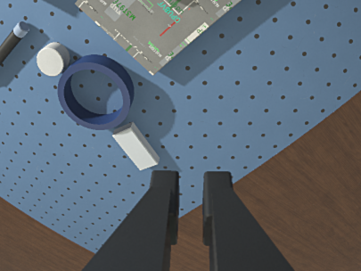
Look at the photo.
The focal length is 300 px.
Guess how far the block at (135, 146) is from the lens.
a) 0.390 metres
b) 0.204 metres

a

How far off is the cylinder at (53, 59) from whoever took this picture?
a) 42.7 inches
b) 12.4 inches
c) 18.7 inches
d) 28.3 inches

b

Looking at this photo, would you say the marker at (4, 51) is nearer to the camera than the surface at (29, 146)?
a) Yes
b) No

a

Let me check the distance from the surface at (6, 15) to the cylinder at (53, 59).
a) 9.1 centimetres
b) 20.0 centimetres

a

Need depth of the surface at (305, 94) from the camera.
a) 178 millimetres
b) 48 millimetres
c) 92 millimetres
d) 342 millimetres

d

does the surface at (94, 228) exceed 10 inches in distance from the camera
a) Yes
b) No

a

